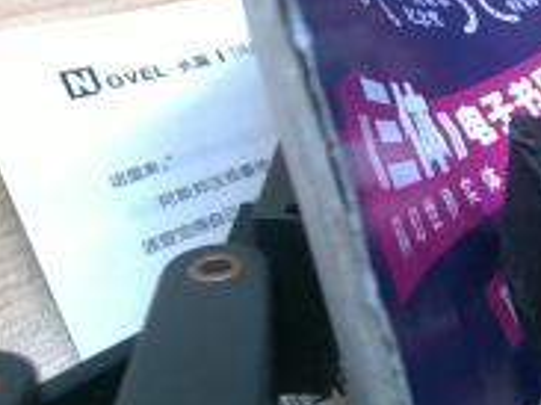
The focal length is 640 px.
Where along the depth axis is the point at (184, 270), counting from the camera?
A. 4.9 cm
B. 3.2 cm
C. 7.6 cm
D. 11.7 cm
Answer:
C. 7.6 cm
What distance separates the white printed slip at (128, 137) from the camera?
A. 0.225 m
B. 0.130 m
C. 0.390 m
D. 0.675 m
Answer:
B. 0.130 m
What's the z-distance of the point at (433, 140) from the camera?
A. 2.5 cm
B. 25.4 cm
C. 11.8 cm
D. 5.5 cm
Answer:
C. 11.8 cm
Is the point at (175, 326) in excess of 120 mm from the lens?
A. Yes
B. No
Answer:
B. No
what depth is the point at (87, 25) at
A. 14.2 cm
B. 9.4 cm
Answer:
A. 14.2 cm
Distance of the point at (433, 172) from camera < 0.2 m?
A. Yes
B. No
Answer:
A. Yes
